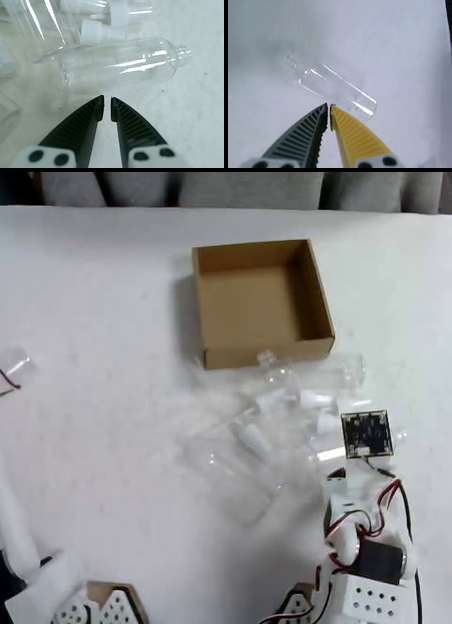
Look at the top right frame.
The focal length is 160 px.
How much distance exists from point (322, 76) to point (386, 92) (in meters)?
0.113

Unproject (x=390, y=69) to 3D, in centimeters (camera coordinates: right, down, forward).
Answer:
(8.2, -2.5, 26.1)

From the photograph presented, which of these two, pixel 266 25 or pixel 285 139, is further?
pixel 266 25

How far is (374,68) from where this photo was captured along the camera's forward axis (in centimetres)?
24.6

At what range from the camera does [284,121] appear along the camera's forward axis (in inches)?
7.18

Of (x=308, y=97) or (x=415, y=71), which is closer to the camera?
(x=308, y=97)

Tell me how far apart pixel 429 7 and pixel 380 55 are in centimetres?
17.8

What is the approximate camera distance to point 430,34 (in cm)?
31.7

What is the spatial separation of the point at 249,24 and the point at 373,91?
0.593 feet

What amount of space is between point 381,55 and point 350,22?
72mm

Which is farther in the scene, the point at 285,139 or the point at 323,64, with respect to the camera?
the point at 323,64

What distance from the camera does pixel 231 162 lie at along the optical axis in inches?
6.07

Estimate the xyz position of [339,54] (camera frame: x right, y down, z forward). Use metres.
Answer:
(-0.002, -0.042, 0.218)

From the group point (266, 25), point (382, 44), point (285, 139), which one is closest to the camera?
point (285, 139)

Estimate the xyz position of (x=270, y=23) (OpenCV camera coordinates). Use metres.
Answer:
(-0.078, -0.068, 0.179)

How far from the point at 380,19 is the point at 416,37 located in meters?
0.091

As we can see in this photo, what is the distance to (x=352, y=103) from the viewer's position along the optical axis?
0.223 m

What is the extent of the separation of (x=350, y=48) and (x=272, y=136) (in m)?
0.151

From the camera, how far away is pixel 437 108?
317 mm

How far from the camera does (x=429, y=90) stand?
0.309 metres

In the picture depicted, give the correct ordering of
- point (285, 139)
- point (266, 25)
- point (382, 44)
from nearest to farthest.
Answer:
1. point (285, 139)
2. point (266, 25)
3. point (382, 44)

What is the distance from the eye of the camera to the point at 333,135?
0.205m

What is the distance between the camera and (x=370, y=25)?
24.2cm
